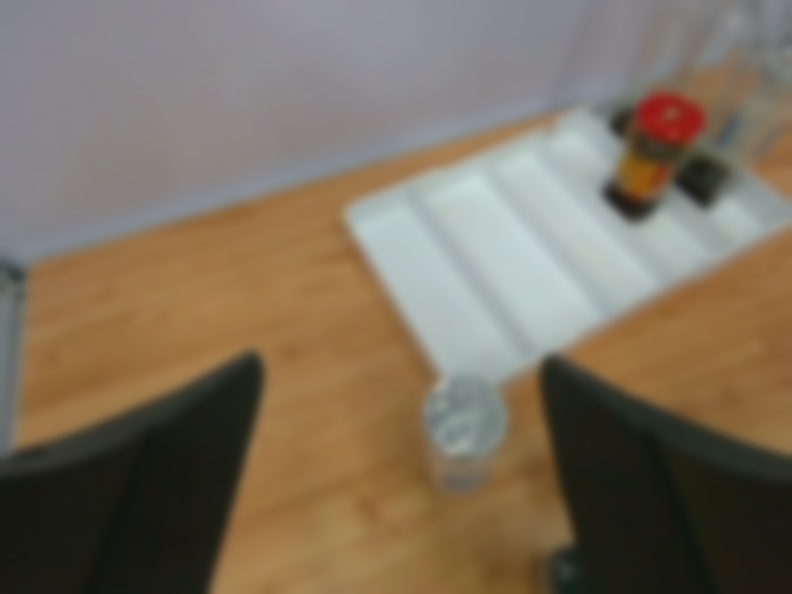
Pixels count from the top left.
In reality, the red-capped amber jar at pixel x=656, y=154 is 0.061 m wide.
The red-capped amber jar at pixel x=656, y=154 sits 0.488 m from the camera.
